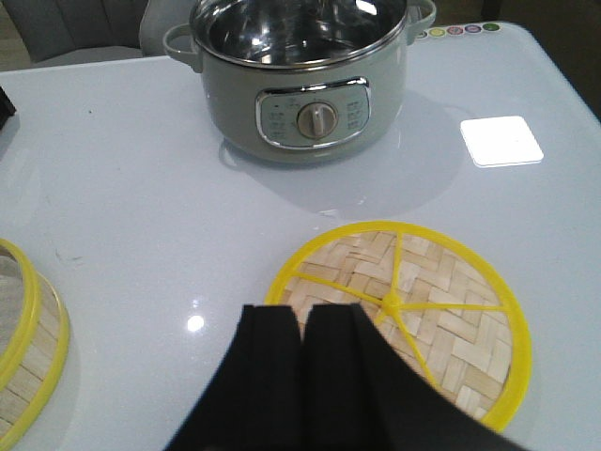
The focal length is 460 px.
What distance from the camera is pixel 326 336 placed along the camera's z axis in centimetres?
10.4

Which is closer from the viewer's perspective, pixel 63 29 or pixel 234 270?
pixel 234 270

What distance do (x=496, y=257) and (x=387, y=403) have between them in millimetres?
415

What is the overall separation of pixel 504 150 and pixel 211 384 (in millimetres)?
541

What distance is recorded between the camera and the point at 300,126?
1.551 feet

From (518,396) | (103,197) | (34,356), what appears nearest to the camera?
(518,396)

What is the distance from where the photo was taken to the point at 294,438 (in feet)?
0.240

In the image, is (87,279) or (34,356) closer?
(34,356)

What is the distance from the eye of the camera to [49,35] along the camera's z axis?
51.86 inches

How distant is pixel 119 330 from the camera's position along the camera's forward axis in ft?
1.406

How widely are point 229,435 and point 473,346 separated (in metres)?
0.336

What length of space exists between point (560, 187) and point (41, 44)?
1.372 metres

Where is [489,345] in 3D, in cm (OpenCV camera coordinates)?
(15.2, 10.3, 36.8)

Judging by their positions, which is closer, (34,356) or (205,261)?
(34,356)

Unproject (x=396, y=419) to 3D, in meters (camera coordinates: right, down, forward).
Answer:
(0.016, 0.032, 0.074)

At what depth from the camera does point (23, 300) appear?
378 millimetres

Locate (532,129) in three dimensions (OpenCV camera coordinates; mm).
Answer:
(286, -104, 567)

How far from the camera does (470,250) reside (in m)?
0.436

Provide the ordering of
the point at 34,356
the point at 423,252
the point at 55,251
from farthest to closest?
the point at 55,251 > the point at 423,252 > the point at 34,356

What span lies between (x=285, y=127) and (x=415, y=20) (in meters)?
0.197

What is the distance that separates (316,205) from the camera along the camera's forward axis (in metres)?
0.512

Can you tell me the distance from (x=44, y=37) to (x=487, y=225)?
1336 millimetres

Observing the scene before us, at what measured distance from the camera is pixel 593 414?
354 millimetres
